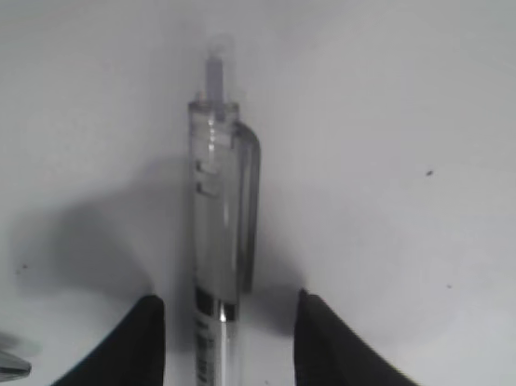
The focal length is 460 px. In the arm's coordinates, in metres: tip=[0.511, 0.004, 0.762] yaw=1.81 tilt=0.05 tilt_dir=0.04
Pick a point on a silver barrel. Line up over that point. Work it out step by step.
Silver barrel: pixel (220, 279)
Spot straight below the gripper: (231, 327)
Offset right in the picture: about -0.003 m
Offset up in the picture: about 0.018 m
Picture right, in the arm's axes = (cos(yaw), sin(yaw)) = (cos(1.81), sin(1.81)) = (-0.237, 0.972)
Picture up, in the arm's axes = (-sin(yaw), cos(yaw)) = (-0.972, -0.237)
Move = offset right * picture right + offset up * picture up = -0.003 * (-0.237, 0.972) + 0.018 * (-0.972, -0.237) = (-0.017, -0.007) m
New position = tip + move = (0.511, 0.004) + (-0.017, -0.007) = (0.494, -0.003) m
Distance to move = sqrt((-0.017)^2 + (-0.007)^2) = 0.018 m
Lined up to begin with (within 0.02 m)? 0.018 < 0.02, so yes
